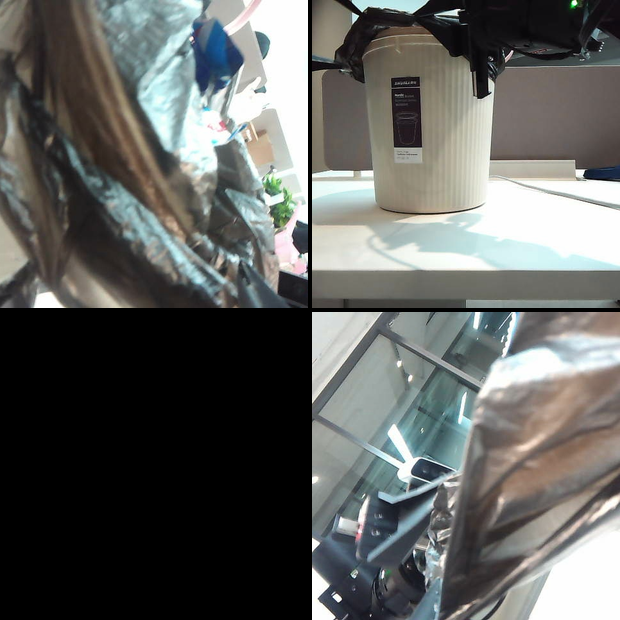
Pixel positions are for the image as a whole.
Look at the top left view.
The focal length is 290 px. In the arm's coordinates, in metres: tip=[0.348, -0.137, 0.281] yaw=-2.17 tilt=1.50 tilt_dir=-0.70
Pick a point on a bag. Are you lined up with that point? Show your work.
Bag: pixel (114, 161)
Spot straight below the gripper: (135, 271)
Error right in the image ~ -0.026 m
Error up in the image ~ 0.024 m
Image right, in the arm's axes = (cos(yaw), sin(yaw)) = (cos(-2.17), sin(-2.17)) = (-0.564, -0.826)
Image up, in the arm's axes = (-sin(yaw), cos(yaw)) = (0.826, -0.564)
Move = error right * image right + error up * image up = -0.026 * (-0.564, -0.826) + 0.024 * (0.826, -0.564) = (0.034, 0.008) m
Goal = tip + move = (0.348, -0.137) + (0.034, 0.008) = (0.382, -0.129) m
Distance to move = sqrt(0.034**2 + 0.008**2) = 0.035 m
Lined up (within 0.02 m)? 0.035 >= 0.02, so no
